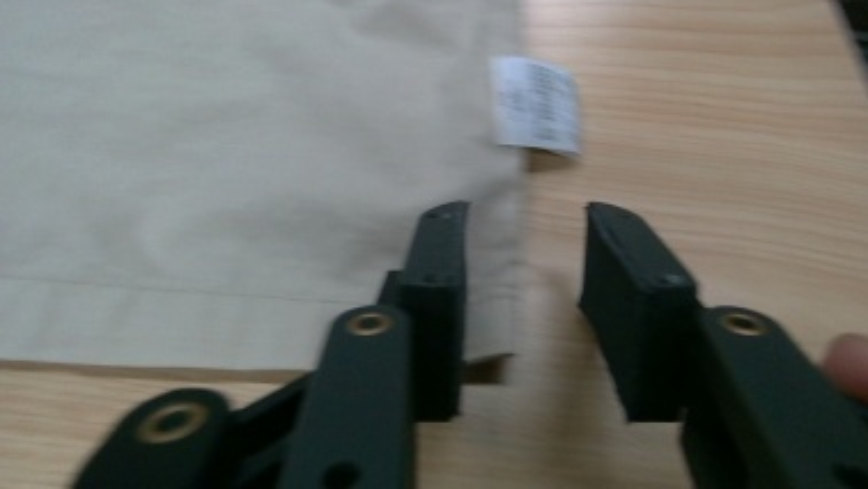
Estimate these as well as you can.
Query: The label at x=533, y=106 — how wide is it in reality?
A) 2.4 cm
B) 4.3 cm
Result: A) 2.4 cm
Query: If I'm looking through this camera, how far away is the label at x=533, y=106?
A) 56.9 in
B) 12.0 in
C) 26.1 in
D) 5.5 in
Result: D) 5.5 in
